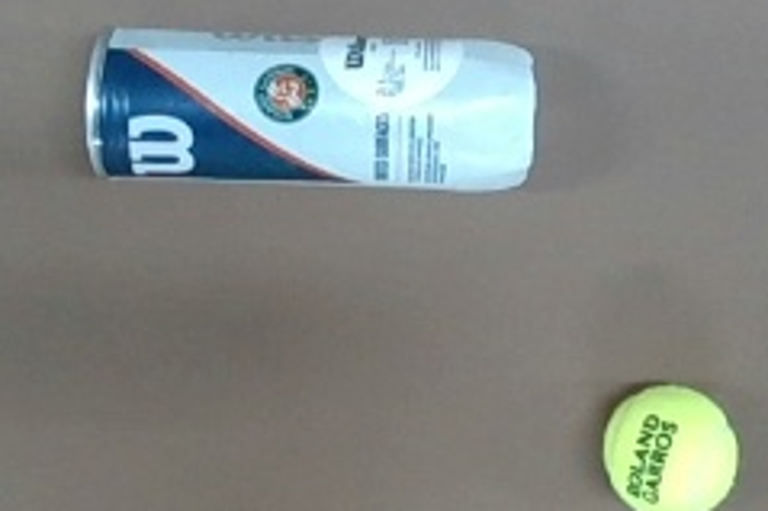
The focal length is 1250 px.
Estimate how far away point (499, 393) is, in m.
0.678
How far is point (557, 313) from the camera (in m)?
0.670
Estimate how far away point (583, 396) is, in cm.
67.7
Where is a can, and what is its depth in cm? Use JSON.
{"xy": [380, 110], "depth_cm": 58.4}
